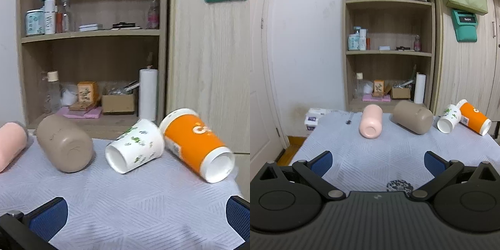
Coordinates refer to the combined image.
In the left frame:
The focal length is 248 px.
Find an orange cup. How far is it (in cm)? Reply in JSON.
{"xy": [197, 144], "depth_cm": 38.5}
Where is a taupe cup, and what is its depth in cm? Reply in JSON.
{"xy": [65, 143], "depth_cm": 36.3}
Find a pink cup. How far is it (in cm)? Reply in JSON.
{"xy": [2, 148], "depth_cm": 37.1}
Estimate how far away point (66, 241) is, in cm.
26.1
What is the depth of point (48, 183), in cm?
36.6
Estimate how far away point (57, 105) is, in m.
0.951
